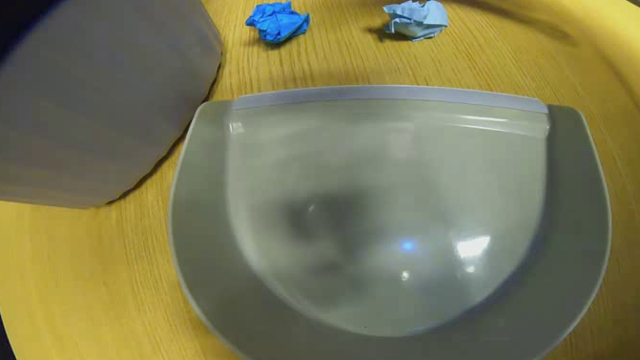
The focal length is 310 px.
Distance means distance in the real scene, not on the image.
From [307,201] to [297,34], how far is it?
0.148 meters

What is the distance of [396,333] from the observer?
0.117 meters

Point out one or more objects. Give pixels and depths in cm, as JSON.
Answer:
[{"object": "dustpan", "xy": [389, 224], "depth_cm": 13.9}]

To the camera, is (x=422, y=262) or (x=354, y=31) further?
(x=354, y=31)

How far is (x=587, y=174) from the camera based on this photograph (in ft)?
0.361

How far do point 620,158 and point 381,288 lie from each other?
0.628 feet

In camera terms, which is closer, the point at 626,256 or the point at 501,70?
the point at 626,256

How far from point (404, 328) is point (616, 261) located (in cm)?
14.3

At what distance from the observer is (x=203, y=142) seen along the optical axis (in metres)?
0.156

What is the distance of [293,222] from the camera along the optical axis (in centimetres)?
14.9

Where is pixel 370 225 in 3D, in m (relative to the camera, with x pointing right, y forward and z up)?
(0.024, 0.141, -0.024)

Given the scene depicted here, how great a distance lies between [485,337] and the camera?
9.5cm

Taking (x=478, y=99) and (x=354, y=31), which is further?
(x=354, y=31)

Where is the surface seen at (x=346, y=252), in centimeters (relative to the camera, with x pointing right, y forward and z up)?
(1.2, 13.8, -3.8)

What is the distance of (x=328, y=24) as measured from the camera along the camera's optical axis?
0.684 ft

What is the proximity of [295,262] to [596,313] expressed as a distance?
0.178 m

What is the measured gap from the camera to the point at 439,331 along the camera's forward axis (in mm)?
110

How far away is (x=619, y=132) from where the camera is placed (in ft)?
0.459
